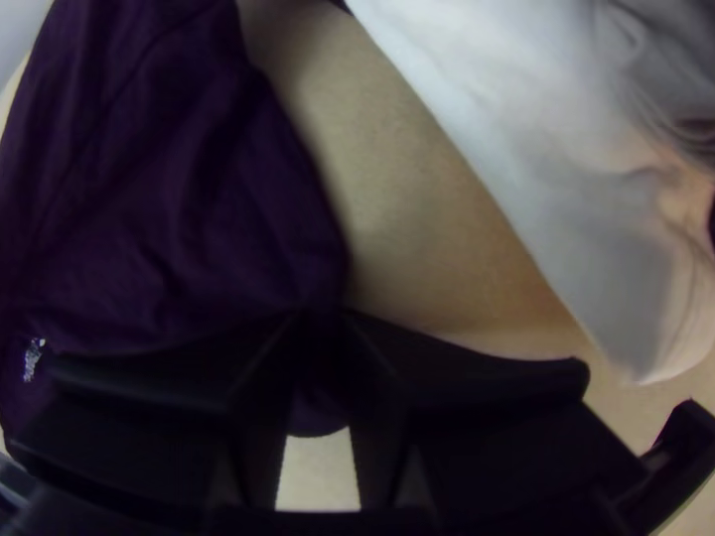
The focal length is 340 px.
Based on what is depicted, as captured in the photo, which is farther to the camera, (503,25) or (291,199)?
(291,199)

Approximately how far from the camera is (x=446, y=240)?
10.8 centimetres

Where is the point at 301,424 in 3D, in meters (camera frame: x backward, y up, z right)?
(-0.109, -0.055, -0.018)

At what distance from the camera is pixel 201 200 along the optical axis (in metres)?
0.12

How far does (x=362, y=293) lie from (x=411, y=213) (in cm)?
3.1

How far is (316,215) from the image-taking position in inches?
4.33

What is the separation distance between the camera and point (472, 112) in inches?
2.91

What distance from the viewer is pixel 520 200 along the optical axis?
0.07 metres

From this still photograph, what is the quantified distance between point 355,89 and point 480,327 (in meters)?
0.09

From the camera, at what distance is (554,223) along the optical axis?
0.07 meters

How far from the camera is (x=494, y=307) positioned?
0.11 m

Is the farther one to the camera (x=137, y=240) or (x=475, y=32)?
(x=137, y=240)

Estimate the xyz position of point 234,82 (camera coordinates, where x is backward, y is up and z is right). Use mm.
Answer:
(-111, 71, -47)

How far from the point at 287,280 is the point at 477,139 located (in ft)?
0.23

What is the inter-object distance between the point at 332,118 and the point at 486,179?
0.06 m

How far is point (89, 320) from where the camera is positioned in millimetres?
127

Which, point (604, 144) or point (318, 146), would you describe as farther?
point (318, 146)

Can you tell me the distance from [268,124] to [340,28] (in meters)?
0.05

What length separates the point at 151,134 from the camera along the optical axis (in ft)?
0.39

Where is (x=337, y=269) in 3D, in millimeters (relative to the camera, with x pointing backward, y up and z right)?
(-110, 0, -7)
